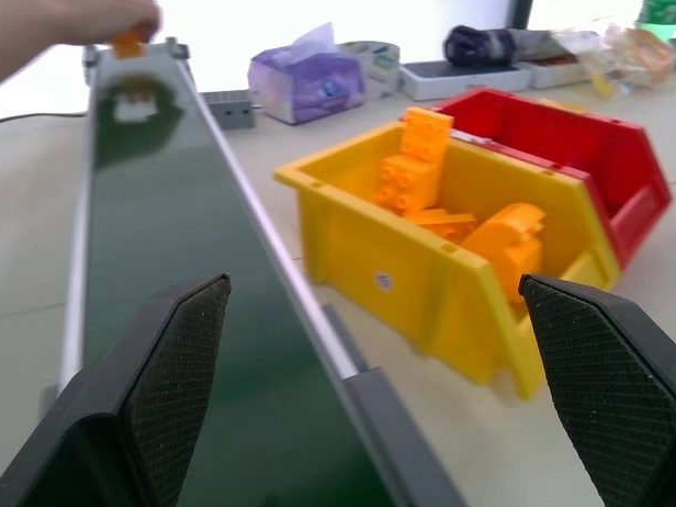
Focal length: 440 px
### Work out how far the block seen at (125,43) is from the camera's viewpoint. Reply in plain English.
In camera coordinates, the block seen at (125,43) has a depth of 42.5cm.

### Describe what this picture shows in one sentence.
Between two dark gripper fingers, a green conveyor belt runs beside a yellow bin of orange toy blocks and a red bin, while a hand holds an orange object over the belt's far end.

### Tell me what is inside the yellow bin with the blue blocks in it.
The blocks in it are orange, not blue.

### Estimate the true distance between the spot at pixel (469,162) and the spot at pixel (447,141). Reply in plain English.
The estimated distance from the spot at pixel (447,141) to the spot at pixel (469,162) is 2.2cm.

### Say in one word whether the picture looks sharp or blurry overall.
Blurry

